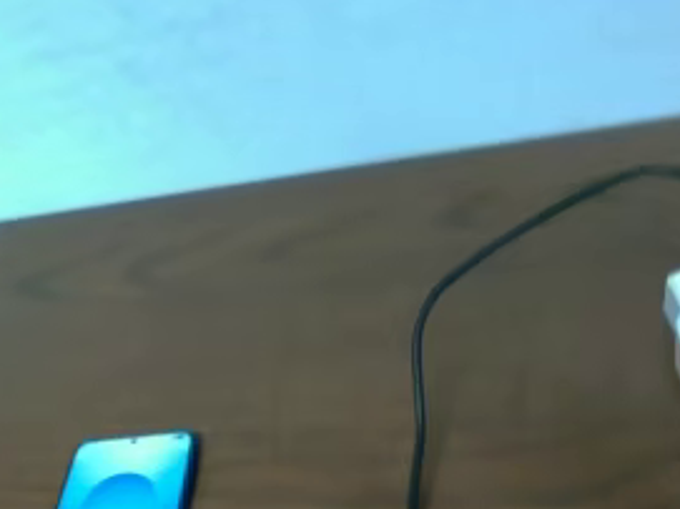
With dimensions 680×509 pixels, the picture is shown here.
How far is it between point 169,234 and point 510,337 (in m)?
0.28

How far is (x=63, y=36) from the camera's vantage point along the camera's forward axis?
59.7 centimetres

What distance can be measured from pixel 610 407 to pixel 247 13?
0.36m

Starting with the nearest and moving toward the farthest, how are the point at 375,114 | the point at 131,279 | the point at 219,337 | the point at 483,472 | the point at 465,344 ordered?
the point at 483,472 → the point at 465,344 → the point at 219,337 → the point at 131,279 → the point at 375,114

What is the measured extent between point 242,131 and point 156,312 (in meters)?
0.17

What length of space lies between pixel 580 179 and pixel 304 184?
0.669 ft

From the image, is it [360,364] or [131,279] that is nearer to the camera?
[360,364]

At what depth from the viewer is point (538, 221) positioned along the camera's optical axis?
21.97 inches

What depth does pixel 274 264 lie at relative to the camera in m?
0.57

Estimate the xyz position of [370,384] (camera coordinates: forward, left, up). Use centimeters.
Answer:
(46.8, -1.6, -7.5)

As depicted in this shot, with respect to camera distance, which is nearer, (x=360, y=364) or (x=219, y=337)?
(x=360, y=364)

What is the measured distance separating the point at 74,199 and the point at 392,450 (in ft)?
1.28

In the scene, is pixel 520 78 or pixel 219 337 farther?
pixel 520 78

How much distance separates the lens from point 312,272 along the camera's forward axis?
1.834 ft

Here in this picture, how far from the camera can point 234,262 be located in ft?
1.91

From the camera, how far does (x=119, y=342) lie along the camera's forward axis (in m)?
0.54

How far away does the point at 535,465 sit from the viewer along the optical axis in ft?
1.34

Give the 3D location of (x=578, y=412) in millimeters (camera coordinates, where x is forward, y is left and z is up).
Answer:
(431, -121, -81)

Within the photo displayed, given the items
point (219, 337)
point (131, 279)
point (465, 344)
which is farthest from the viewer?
point (131, 279)

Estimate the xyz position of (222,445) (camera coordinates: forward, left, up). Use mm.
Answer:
(450, 67, -107)

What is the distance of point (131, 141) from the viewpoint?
0.65 m

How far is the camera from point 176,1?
0.58 meters

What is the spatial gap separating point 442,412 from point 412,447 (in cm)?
2.8
